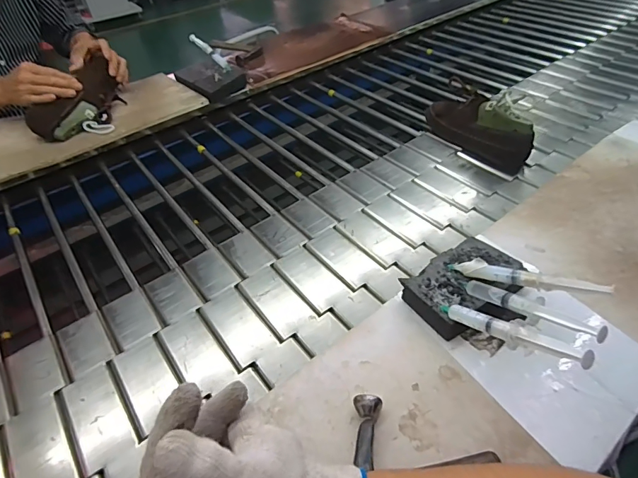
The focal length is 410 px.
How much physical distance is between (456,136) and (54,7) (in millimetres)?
1082

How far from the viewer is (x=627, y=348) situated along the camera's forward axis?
1.457 feet

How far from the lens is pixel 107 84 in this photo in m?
0.920

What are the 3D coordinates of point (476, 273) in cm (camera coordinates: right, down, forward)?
(18.2, 4.0, 47.2)

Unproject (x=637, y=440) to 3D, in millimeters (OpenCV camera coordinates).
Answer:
(768, 487, 981)

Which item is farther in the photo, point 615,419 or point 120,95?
point 120,95

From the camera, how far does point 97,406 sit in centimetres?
48.5

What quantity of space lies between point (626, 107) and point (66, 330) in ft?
3.858

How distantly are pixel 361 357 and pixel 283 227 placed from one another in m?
0.306

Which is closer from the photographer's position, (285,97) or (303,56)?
(285,97)

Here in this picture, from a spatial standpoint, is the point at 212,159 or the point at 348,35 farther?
the point at 348,35

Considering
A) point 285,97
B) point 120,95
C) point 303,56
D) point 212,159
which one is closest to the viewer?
point 212,159

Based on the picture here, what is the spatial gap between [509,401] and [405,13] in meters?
2.103

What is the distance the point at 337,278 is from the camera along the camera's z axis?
61.1cm

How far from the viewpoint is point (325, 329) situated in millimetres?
545

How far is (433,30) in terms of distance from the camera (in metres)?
1.367

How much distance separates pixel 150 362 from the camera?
20.70 inches

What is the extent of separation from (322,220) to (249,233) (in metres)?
0.127

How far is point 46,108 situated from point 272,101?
50.3 centimetres

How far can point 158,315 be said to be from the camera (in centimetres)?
58.0

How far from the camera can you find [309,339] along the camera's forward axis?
1.761ft

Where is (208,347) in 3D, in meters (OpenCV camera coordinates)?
(-0.146, 0.143, 0.538)

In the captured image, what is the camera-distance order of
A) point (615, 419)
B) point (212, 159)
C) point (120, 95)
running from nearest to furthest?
point (615, 419)
point (212, 159)
point (120, 95)
